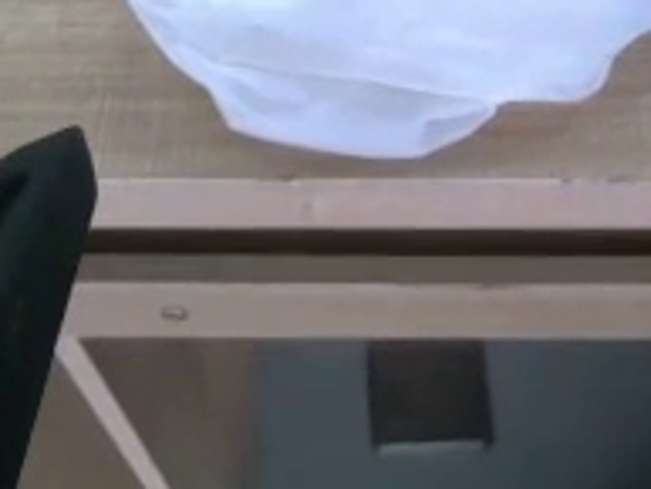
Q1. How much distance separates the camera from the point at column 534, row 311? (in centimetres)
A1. About 46.6 cm.

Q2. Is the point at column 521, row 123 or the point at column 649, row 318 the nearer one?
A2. The closer one is the point at column 521, row 123.

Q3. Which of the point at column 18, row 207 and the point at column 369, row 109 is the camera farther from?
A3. I think the point at column 369, row 109.

